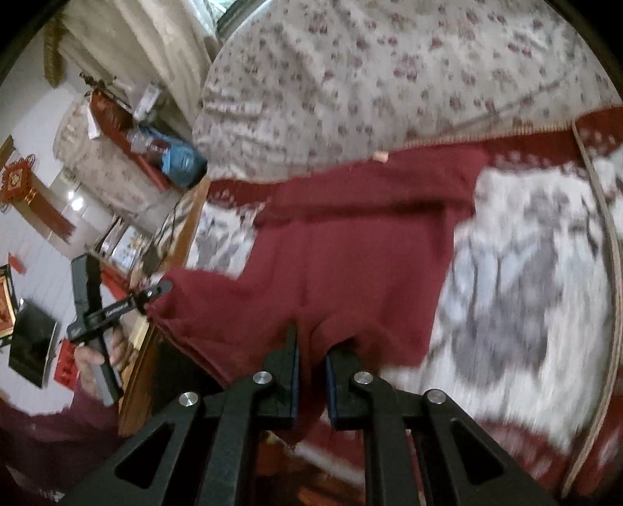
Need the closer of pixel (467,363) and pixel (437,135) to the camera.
Pretty sure it's pixel (467,363).
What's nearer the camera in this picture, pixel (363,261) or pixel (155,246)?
Pixel (363,261) is closer to the camera.
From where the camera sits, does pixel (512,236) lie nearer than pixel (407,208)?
yes
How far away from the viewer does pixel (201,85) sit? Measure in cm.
Its depth is about 75.1 cm.
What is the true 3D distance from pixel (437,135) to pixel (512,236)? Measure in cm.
My estimate is 29.0 cm.
